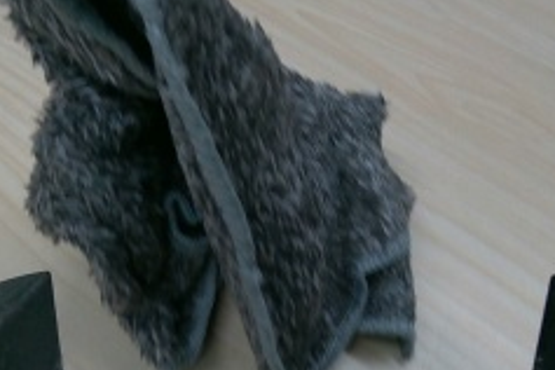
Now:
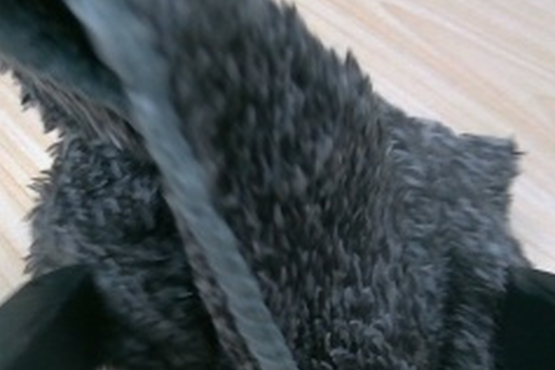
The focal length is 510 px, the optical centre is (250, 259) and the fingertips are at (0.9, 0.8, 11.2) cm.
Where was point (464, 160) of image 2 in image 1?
[346, 107]
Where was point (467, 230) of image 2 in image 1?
[350, 155]
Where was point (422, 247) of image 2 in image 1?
[318, 162]
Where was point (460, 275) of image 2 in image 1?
[348, 187]
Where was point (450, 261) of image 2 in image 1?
[341, 177]
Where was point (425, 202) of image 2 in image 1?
[318, 133]
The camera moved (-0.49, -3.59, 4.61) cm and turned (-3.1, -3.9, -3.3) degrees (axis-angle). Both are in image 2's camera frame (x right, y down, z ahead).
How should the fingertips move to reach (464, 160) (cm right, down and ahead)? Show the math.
Match in image 1: (346, 107)
Lens distortion: small
Without the rotation = (346, 107) rotated by (3.1, 3.9, 3.3) degrees = (394, 81)
Disparity in y = 81 - 160 = -79 px
Pixels from centre = 81 - 259 = -178 px
Depth = (focal length × move down - pixels from centre × move ahead) / disparity = (510 × (-3.59) - (-178) × 4.61) / (-79) = (-1830.9 - (-820.58)) / (-79) = -1010.32 / (-79) = 12.8 cm
Right of the camera = (x - centre x) × depth / focal length = (464 - 250) × 12.8 / 510 = 5.4 cm
Down from the camera = (y - centre y) × depth / focal length = (160 - 259) × 12.8 / 510 = -2.5 cm
Offset = (right, down, depth) - fingertips = (5.4, -2.5, 12.8) - (0.9, 0.8, 11.2) = (4.5, -3.3, 1.6) cm
Between the fingers? no
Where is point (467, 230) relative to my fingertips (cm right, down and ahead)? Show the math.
Match in image 1: (350, 155)
Lens distortion: small
Without the rotation = (350, 155) rotated by (3.1, 3.9, 3.3) degrees = (395, 131)
Disparity in y = 131 - 230 = -99 px
Pixels from centre = 131 - 259 = -128 px
Depth = (focal length × move down - pixels from centre × move ahead) / disparity = (510 × (-3.59) - (-128) × 4.61) / (-99) = (-1830.9 - (-590.08)) / (-99) = -1240.82 / (-99) = 12.5 cm
Right of the camera = (x - centre x) × depth / focal length = (467 - 250) × 12.5 / 510 = 5.3 cm
Down from the camera = (y - centre y) × depth / focal length = (230 - 259) × 12.5 / 510 = -0.7 cm
Offset = (right, down, depth) - fingertips = (5.3, -0.7, 12.5) - (0.9, 0.8, 11.2) = (4.4, -1.5, 1.3) cm
Between the fingers? no
